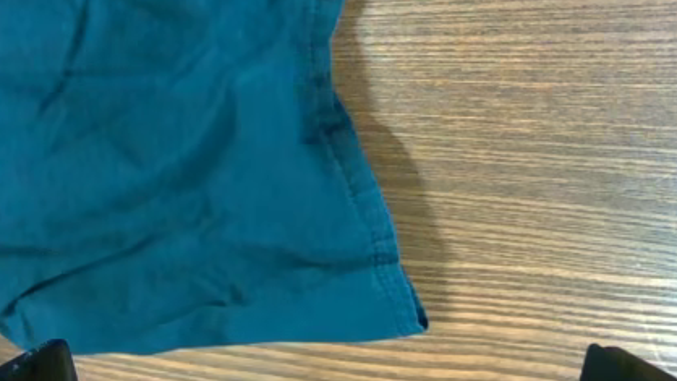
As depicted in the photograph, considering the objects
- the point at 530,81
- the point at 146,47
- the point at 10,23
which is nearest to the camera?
the point at 530,81

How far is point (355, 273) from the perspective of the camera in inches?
9.53

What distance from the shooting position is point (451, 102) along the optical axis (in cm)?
20.9

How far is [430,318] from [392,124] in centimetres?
9.3

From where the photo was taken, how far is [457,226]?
0.743ft

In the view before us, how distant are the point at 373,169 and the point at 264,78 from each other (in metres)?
0.061

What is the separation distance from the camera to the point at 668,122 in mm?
188

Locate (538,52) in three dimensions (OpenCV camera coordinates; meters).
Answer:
(0.075, -0.051, 0.193)

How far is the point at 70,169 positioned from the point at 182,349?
117mm

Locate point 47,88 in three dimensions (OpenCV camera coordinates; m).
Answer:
(-0.149, -0.052, 0.267)

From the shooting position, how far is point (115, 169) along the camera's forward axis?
266 mm

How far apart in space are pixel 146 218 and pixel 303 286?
0.295 feet

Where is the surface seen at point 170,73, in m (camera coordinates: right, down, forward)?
(-0.077, -0.054, 0.240)

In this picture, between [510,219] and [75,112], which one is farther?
[75,112]

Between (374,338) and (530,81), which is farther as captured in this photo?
(374,338)

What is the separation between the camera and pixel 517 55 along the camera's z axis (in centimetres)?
19.6

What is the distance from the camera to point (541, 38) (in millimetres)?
192

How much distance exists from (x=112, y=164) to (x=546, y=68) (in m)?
0.208

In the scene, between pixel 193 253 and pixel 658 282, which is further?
pixel 193 253

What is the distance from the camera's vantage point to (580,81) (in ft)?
0.632

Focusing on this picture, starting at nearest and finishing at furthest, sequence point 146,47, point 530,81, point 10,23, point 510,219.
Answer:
point 530,81 < point 510,219 < point 146,47 < point 10,23

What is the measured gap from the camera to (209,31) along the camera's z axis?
0.743 ft

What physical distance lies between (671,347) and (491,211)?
0.302 feet
